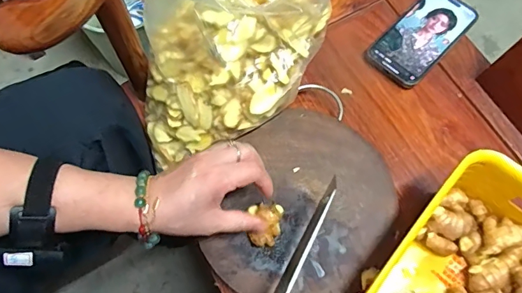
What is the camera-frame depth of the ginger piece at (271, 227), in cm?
45.7
